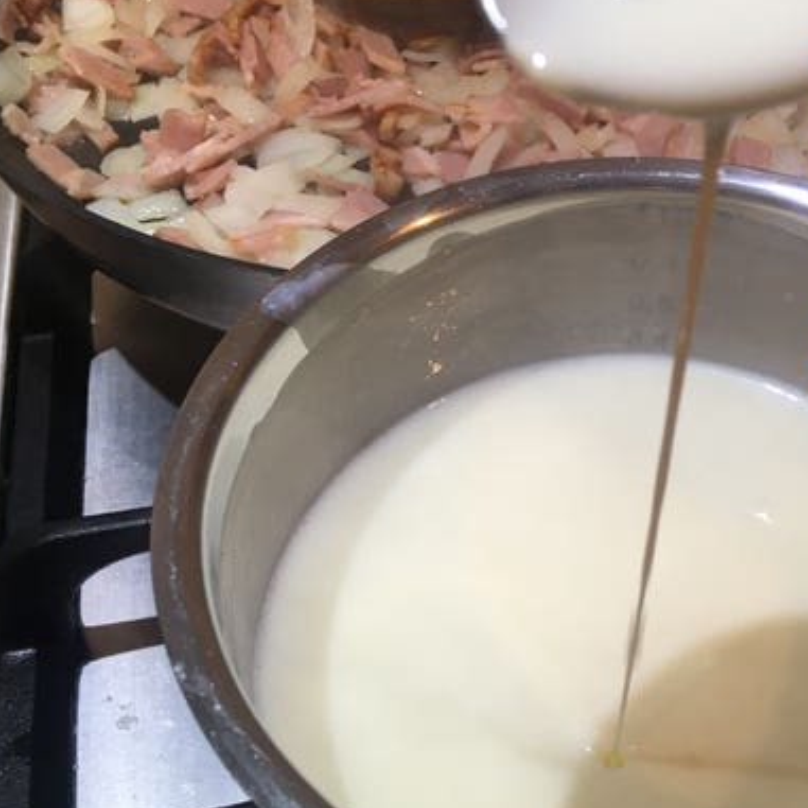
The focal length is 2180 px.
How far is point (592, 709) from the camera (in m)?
0.409
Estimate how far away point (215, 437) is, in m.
0.376
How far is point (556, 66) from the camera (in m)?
0.352
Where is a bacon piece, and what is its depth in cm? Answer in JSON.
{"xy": [206, 153], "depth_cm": 52.8}
